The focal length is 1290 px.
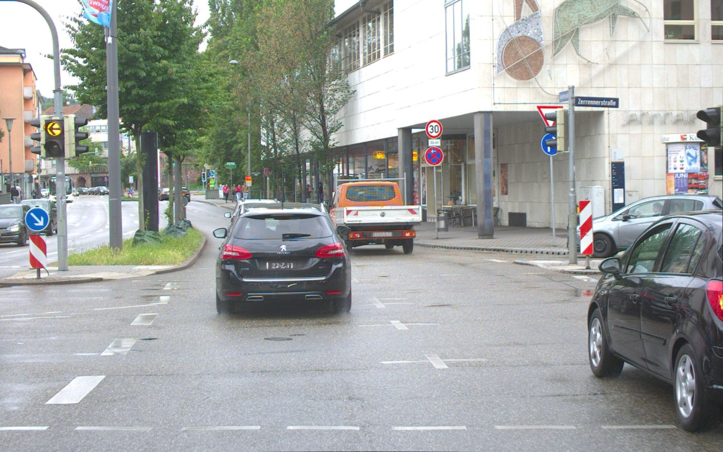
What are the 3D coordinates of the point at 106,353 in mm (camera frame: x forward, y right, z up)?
(13221, -2591, -1341)

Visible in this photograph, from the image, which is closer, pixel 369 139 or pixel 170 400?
pixel 170 400

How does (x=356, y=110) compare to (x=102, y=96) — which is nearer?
(x=102, y=96)

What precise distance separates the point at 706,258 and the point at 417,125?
129ft

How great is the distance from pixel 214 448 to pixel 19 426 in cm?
162

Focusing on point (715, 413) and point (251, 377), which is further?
point (251, 377)

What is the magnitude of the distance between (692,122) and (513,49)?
616cm

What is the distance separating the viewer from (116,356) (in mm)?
13111

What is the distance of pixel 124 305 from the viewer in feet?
62.0

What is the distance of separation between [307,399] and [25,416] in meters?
2.17

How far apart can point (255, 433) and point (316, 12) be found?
5627 cm

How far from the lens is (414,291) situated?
20.9 meters

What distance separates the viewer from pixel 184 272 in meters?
26.5

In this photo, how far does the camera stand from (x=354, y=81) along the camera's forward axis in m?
62.2

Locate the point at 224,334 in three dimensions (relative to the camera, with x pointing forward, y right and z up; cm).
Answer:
(1518, -158, -132)

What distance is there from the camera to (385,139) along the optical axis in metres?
59.4

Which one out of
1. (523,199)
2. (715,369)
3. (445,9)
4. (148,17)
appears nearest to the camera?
(715,369)

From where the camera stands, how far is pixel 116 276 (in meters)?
24.5

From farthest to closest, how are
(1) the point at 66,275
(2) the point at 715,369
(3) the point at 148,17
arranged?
(3) the point at 148,17, (1) the point at 66,275, (2) the point at 715,369

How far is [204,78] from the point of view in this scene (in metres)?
33.3

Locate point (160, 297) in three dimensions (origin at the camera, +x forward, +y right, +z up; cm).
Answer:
(2035, -314, -118)

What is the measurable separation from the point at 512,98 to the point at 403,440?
30.9 m

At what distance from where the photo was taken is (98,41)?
32037 mm
